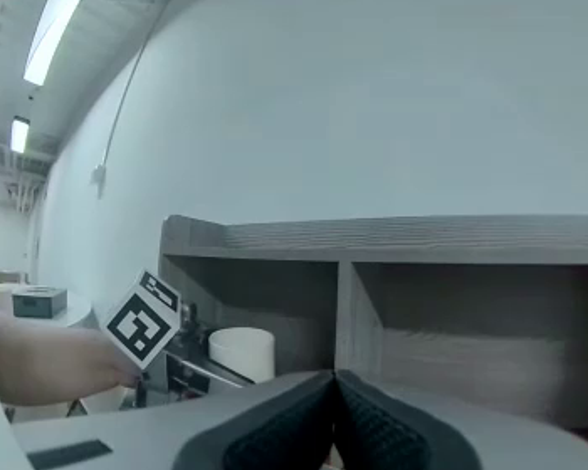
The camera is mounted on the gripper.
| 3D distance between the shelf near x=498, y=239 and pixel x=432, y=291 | 10cm |
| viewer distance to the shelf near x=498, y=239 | 23cm |
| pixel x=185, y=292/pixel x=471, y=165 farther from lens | Pixel x=185, y=292 |
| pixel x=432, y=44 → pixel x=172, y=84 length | 86cm |
